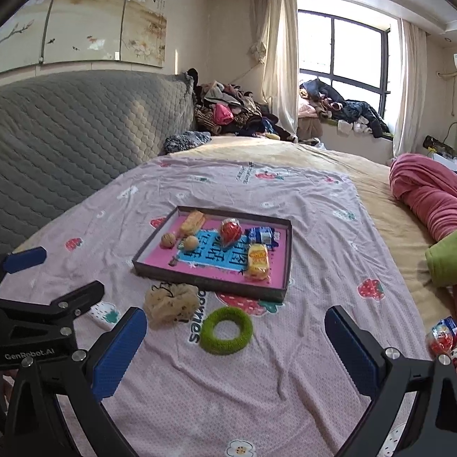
Would the tray at (x=210, y=269) slide through a gap that the yellow snack pack only barely fits through?
no
Two boxes are each made to snugly fit one item, the tray at (x=210, y=269) or the yellow snack pack. Which box is made for the yellow snack pack, the bigger box or the smaller box?
the smaller box
